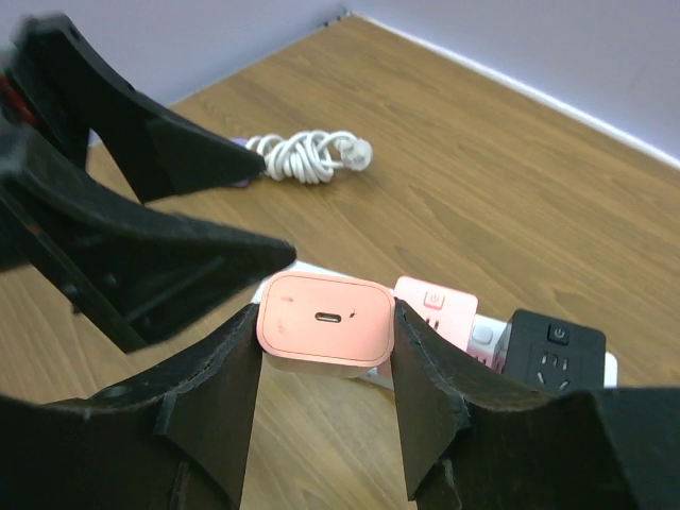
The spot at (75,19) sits 524 mm from the camera.
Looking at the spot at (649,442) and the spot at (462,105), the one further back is the spot at (462,105).
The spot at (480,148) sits 508 mm from the camera.
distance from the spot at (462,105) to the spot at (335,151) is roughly 196 mm
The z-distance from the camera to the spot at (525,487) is 45 mm.
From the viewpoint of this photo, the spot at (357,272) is 418 mm away.
